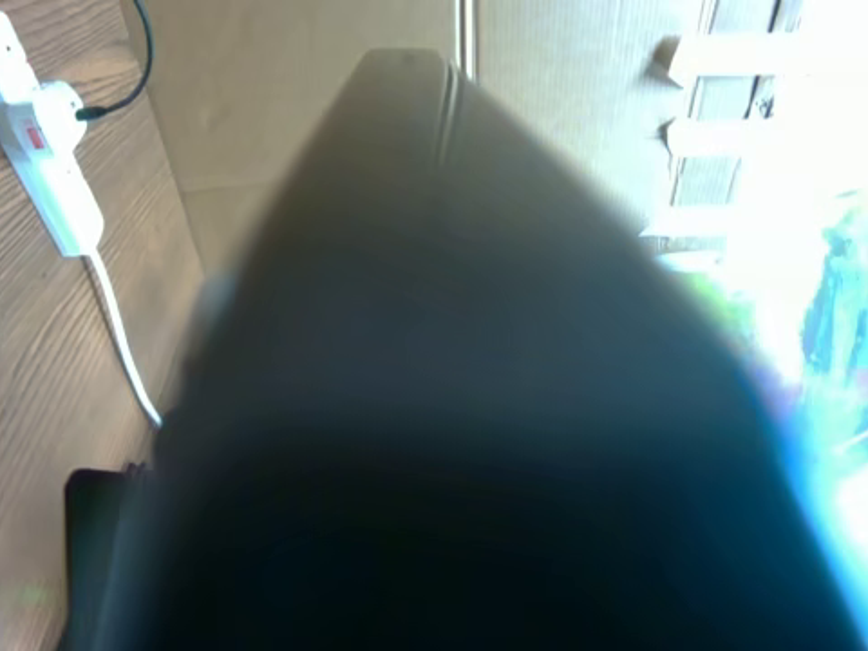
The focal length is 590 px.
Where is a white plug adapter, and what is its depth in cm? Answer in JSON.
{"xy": [28, 107], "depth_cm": 44.7}
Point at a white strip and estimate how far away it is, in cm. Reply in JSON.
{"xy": [94, 263], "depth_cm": 59.5}
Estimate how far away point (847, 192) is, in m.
0.899
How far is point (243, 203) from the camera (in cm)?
89.4
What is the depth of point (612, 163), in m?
0.856
